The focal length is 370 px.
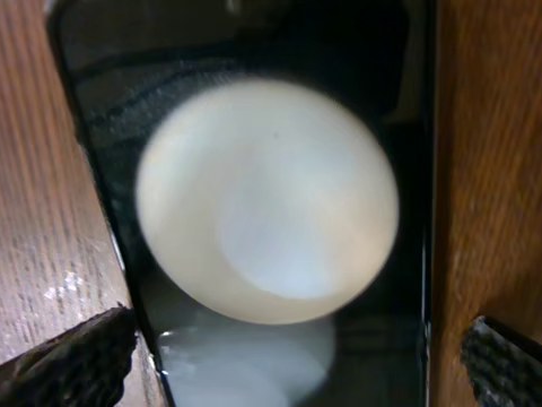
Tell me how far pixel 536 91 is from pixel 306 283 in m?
0.07

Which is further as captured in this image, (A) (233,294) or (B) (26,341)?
(B) (26,341)

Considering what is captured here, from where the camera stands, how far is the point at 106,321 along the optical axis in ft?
0.29

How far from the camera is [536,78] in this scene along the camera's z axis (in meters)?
0.07

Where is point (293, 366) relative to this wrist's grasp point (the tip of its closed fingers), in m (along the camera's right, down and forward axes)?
(-0.002, 0.010, 0.003)

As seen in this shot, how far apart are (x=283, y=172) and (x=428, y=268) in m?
0.04

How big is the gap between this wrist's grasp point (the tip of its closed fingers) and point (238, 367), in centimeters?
2.0

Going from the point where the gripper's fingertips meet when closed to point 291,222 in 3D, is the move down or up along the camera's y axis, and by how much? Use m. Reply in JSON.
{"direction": "up", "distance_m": 0.030}

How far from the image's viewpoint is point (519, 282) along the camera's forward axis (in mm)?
88

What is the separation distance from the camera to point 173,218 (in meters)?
0.09

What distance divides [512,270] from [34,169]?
0.12m

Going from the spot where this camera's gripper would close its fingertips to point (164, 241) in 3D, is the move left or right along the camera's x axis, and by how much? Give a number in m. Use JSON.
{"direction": "left", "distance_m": 0.033}

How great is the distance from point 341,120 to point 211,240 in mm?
39

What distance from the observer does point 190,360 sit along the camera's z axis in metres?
0.10

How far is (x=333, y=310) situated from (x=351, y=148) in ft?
0.13

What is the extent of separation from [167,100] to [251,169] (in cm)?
2.2

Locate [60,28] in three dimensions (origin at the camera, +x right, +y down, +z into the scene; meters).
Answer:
(-0.042, -0.035, 0.078)

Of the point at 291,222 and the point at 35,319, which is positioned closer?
the point at 291,222

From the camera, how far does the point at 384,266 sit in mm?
84

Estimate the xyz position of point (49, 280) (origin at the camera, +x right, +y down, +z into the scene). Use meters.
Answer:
(-0.059, 0.021, 0.104)

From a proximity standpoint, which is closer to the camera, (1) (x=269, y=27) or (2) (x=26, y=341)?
(1) (x=269, y=27)

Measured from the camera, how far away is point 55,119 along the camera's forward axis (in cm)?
8.8

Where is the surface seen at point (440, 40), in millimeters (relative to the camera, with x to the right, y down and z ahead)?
(35, -33, 71)

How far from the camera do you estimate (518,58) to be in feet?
0.23

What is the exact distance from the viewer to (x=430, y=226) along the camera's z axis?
81 mm
